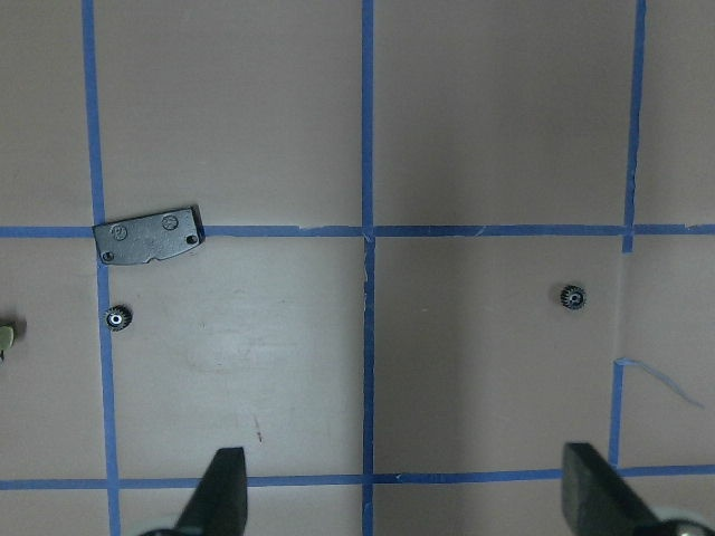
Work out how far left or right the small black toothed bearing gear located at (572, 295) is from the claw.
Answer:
Right 18.2 cm
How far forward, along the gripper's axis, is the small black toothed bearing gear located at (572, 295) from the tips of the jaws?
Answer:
32.4 cm
